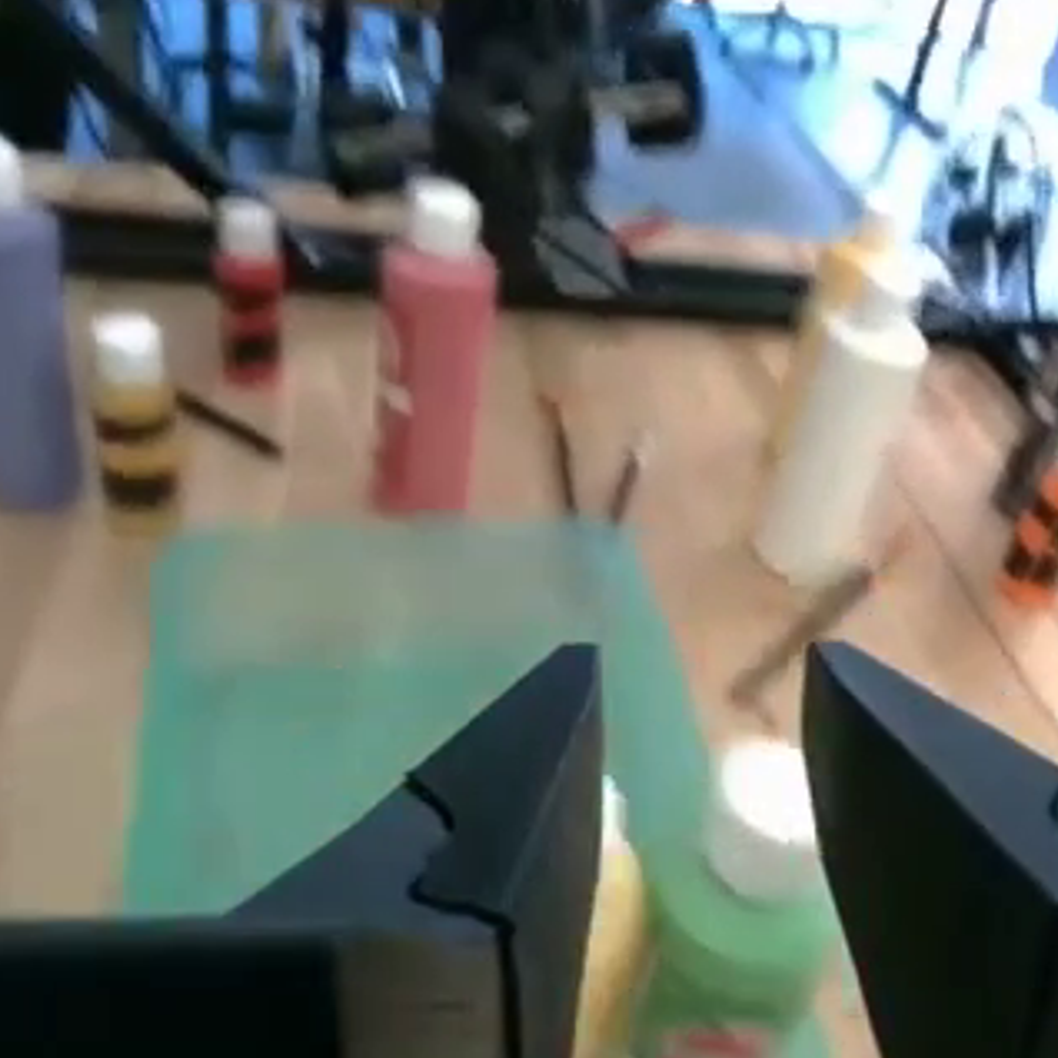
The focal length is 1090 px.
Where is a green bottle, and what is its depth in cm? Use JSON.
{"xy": [743, 916], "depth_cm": 23.4}
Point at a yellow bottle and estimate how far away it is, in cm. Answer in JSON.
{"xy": [623, 903], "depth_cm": 23.2}
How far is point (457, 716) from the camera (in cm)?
44.7
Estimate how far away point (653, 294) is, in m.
0.763
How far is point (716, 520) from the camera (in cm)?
59.0
